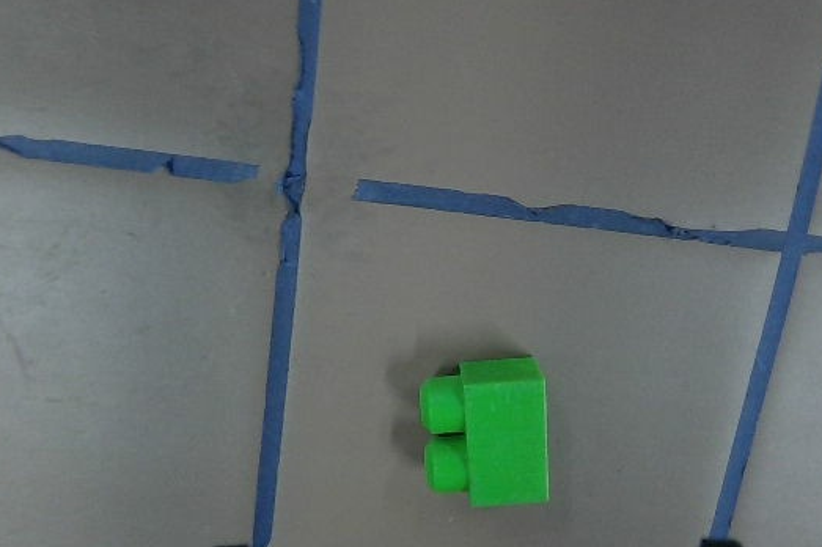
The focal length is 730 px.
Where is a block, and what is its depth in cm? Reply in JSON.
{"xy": [484, 412], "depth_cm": 33.5}
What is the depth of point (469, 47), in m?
0.33
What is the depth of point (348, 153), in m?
0.34
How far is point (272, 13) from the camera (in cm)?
32.2
